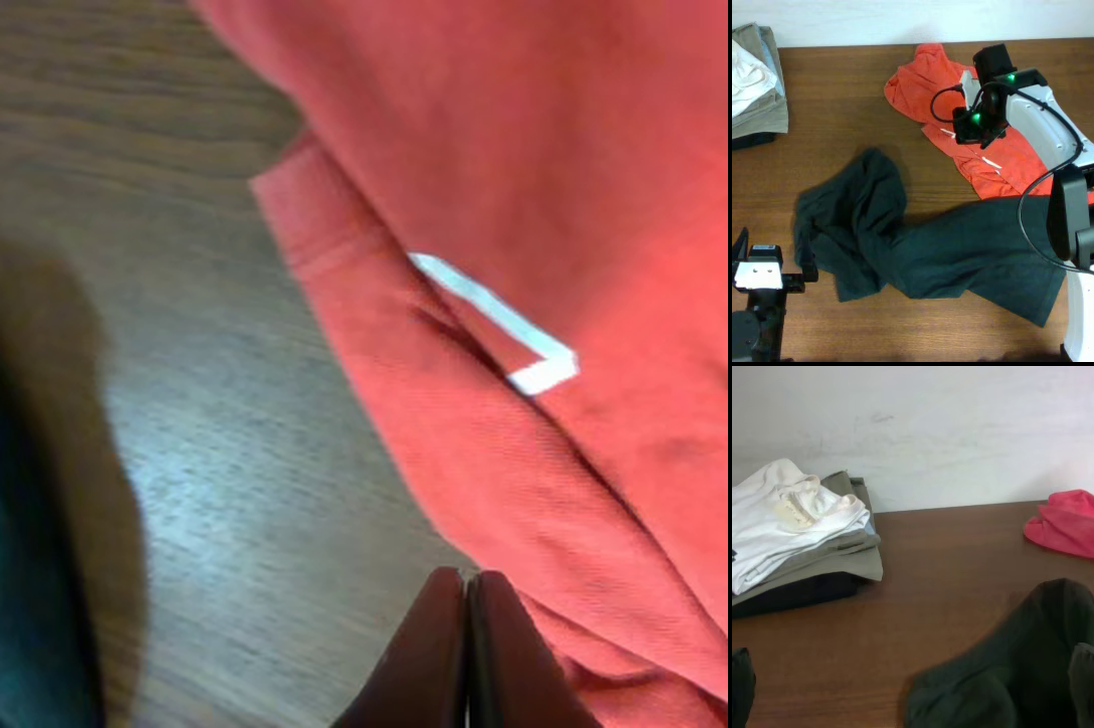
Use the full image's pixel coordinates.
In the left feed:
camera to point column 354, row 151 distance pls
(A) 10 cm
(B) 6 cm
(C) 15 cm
(C)
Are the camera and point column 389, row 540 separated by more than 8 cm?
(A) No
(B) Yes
(B)
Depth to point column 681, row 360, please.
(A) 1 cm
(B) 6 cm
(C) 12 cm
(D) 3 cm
(C)
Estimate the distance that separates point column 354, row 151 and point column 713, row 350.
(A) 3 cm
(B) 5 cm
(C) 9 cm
(C)
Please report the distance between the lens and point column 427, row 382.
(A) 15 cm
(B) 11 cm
(A)
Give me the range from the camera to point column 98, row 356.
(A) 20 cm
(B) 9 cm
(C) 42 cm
(A)
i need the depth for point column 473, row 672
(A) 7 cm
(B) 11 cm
(A)
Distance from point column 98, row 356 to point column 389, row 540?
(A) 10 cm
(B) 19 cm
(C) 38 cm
(A)
